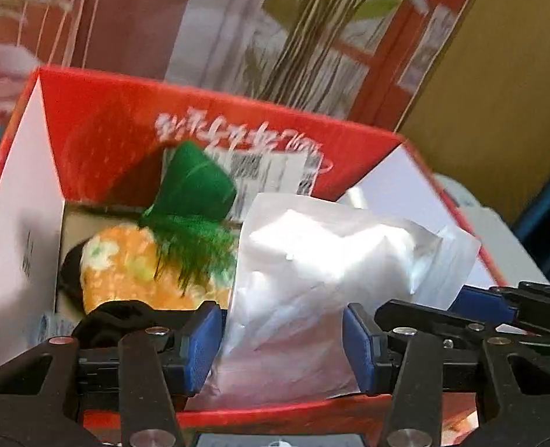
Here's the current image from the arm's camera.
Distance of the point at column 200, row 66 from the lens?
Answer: It's roughly 53.8 cm from the lens.
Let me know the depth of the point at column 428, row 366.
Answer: 8.4 cm, roughly.
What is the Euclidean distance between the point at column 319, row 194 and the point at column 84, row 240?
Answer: About 20.1 cm, straight-line.
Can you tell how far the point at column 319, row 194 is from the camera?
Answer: Approximately 38.2 cm.
